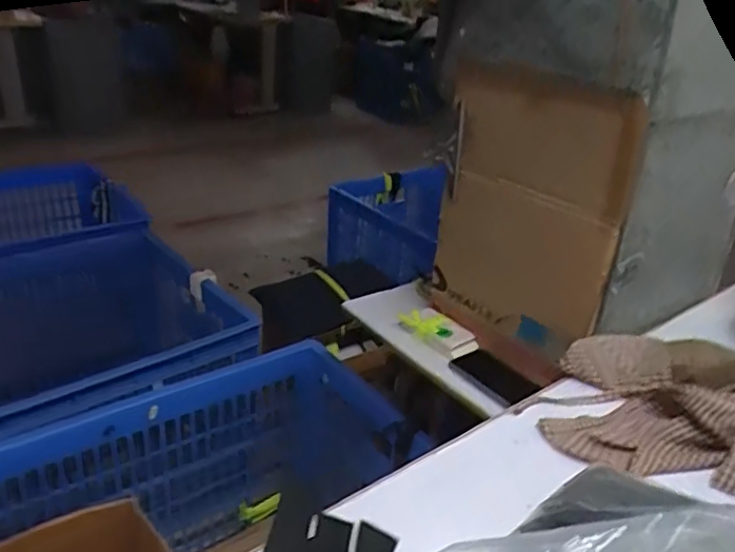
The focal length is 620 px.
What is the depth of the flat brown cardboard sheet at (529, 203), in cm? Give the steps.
Endpoints: (560, 76), (503, 360)
Actual size ≈ 41.2 cm
Size in pixels = sqrt((560 - 503)^2 + (360 - 76)^2) = 290 px
Distance = focal length * actual size / size in pixels = 620 * 41.2 / 290 = 88.1 cm
